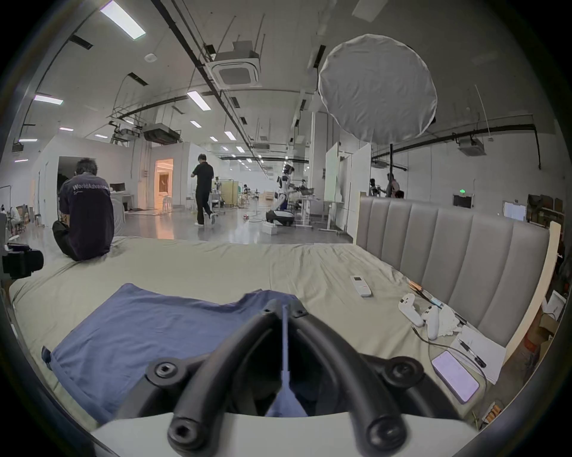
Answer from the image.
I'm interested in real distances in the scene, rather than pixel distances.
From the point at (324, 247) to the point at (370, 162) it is 2.09 meters.
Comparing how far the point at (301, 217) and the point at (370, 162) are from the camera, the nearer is the point at (370, 162).
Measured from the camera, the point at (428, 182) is 5.82 meters away.
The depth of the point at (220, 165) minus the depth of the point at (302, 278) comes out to 6.36 meters.
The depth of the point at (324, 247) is 1.07 meters.
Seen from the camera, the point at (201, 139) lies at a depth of 6.70 meters.
